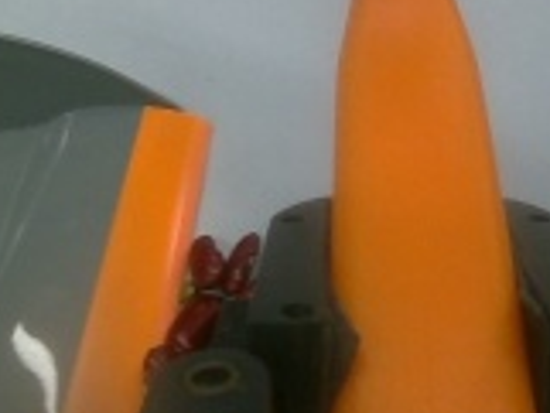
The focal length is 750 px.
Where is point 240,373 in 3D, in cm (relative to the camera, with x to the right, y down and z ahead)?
(-0.3, 1.6, 7.2)

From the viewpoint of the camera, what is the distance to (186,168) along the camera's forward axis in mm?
184

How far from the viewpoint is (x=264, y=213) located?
175mm

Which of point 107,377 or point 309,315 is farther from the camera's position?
point 107,377

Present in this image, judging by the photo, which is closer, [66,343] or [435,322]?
[435,322]

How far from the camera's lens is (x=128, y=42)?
0.21 m

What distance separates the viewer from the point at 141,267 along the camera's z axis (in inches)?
6.48

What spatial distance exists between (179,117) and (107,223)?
0.116 feet

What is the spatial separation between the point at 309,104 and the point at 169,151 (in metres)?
0.04

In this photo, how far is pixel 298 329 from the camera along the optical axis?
0.08 metres

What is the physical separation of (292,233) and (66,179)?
0.10 m

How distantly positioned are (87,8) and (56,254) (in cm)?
8.7

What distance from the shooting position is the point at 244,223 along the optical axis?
174mm

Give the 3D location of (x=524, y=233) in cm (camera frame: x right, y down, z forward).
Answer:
(3.3, 0.4, 9.6)

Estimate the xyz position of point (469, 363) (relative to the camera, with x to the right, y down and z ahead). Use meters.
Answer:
(0.021, 0.017, 0.078)

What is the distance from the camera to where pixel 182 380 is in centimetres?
7.2

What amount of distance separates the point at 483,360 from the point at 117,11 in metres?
0.17

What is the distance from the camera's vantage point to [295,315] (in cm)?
8.0

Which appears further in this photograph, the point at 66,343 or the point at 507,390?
the point at 66,343

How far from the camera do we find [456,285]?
0.278 ft
